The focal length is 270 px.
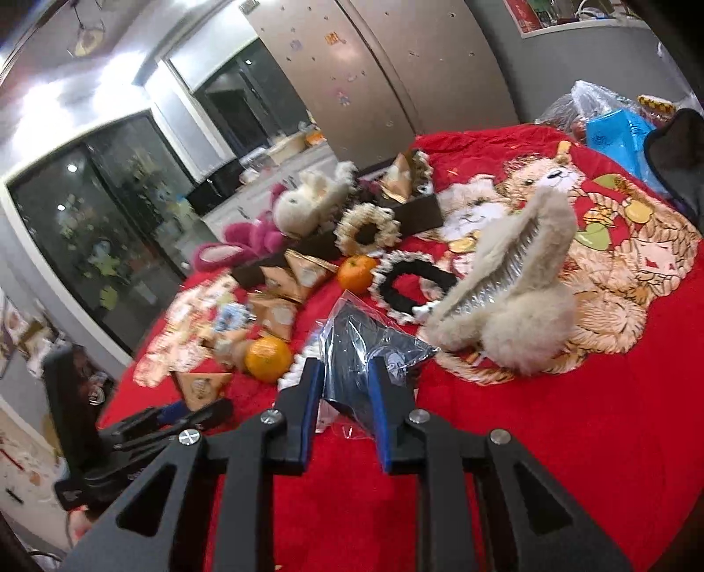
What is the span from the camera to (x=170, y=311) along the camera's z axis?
55.3 cm

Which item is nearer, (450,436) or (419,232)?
(450,436)

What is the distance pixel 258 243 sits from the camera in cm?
37.6

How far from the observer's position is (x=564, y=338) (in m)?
0.098

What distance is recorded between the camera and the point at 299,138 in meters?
1.661

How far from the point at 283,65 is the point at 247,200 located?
3.694 ft

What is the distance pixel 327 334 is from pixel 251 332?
0.204 metres

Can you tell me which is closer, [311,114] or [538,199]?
[538,199]

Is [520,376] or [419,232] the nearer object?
[520,376]

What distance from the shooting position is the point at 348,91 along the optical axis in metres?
0.945

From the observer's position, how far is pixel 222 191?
1.817m

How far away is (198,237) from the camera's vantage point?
2.185m

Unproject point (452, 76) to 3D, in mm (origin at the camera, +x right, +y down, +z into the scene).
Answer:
(457, -920, 799)

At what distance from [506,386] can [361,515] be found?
108mm

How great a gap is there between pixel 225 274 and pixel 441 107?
1.090 metres

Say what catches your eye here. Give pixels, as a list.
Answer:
- clear plastic bag [369, 348]

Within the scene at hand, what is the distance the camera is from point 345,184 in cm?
30.8

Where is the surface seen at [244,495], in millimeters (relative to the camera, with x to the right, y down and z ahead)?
(-23, 45, 45)
